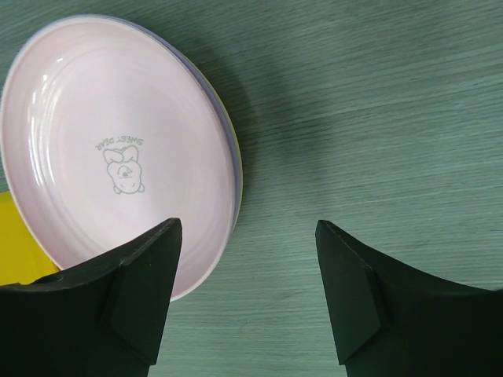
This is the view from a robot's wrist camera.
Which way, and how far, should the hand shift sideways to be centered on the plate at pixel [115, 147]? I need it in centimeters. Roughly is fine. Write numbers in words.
ten centimetres to the left
